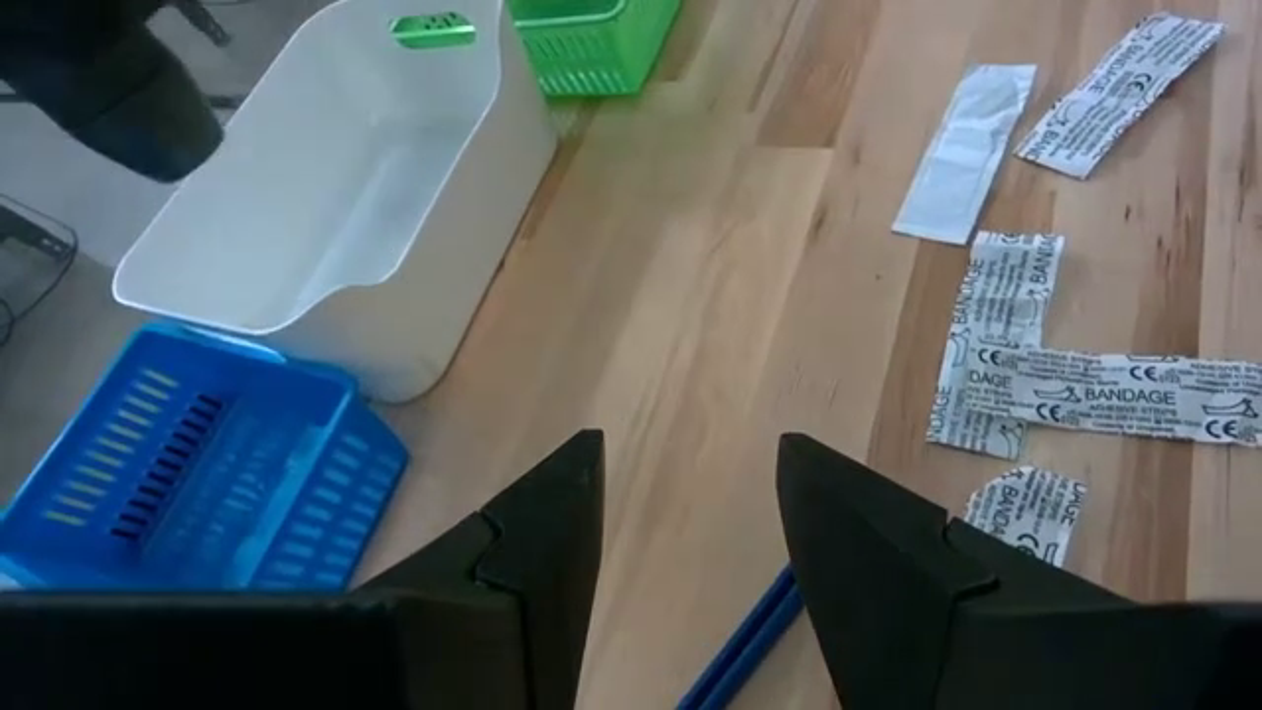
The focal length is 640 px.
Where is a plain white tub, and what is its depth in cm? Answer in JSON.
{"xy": [454, 257], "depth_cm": 29.2}
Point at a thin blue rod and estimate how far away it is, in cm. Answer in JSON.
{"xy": [746, 632], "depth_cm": 20.0}
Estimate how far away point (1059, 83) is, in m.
0.265
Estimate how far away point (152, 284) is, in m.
0.296
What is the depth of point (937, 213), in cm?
25.4
